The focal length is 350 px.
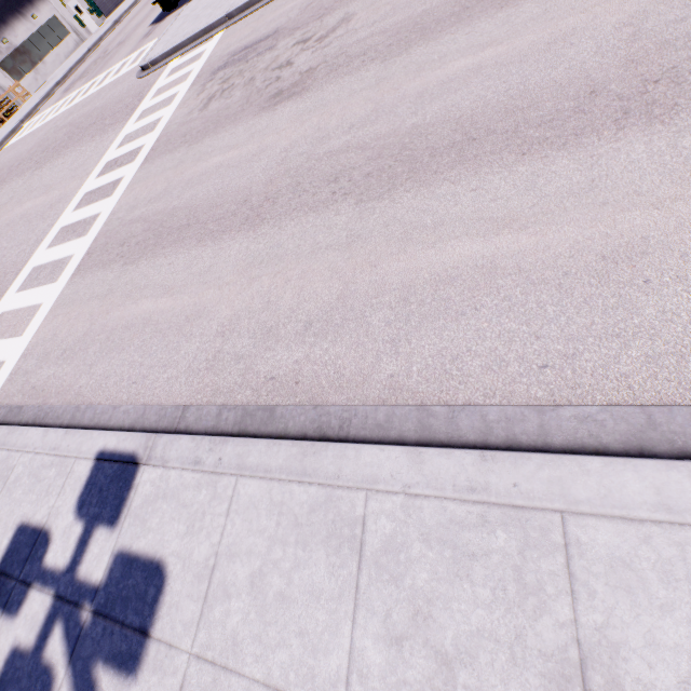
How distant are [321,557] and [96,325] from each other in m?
5.84

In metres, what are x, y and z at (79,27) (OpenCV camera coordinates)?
(-25.95, -31.00, 33.69)

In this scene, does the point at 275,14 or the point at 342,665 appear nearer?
the point at 342,665

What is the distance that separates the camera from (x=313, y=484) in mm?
2789

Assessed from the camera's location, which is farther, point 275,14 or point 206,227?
point 275,14

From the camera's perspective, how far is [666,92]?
3518mm

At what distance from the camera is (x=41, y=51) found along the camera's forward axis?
3097cm

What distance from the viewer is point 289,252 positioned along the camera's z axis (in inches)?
189

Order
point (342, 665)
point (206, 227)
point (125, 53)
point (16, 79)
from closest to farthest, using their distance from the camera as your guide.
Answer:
point (342, 665) → point (206, 227) → point (125, 53) → point (16, 79)

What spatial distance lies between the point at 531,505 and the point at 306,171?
5.53 meters

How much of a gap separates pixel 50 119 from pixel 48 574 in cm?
2688

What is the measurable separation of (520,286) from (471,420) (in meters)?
1.36

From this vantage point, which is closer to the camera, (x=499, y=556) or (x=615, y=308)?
(x=499, y=556)

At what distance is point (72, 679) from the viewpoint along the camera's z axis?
284cm

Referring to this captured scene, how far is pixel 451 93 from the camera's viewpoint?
5035mm

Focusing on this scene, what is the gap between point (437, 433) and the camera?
9.10ft

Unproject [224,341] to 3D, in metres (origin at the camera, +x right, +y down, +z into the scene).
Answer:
(-1.58, -0.05, 4.48)

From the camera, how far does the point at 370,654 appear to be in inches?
83.4

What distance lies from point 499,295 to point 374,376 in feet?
4.55

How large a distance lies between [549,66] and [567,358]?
418 centimetres

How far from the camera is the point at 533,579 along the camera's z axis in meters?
1.98

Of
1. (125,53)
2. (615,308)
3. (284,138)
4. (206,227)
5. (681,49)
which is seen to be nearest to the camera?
(615,308)

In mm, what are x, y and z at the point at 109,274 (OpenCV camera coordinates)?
(-4678, -1402, 6852)
